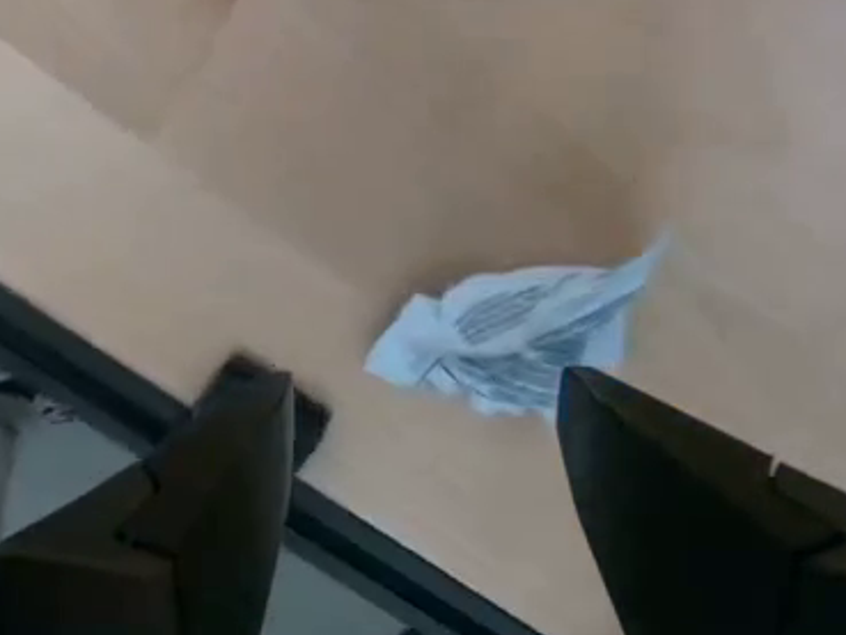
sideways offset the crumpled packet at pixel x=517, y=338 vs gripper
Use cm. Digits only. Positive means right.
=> 1.8
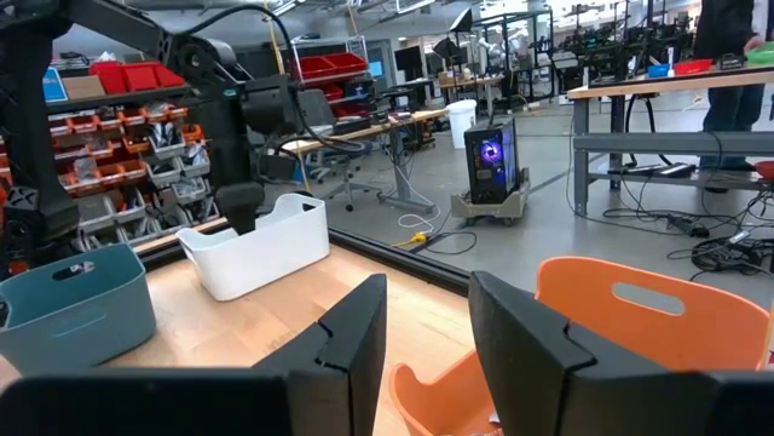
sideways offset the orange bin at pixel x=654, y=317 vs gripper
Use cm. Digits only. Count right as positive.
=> 17.9
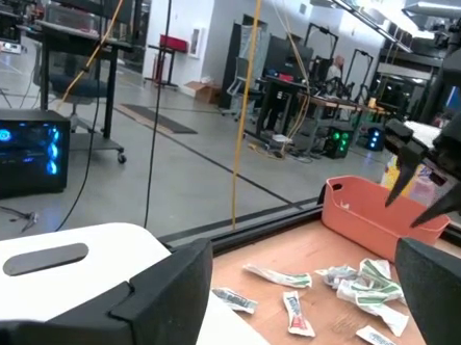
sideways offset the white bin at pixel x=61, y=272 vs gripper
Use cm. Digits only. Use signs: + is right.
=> -17.5
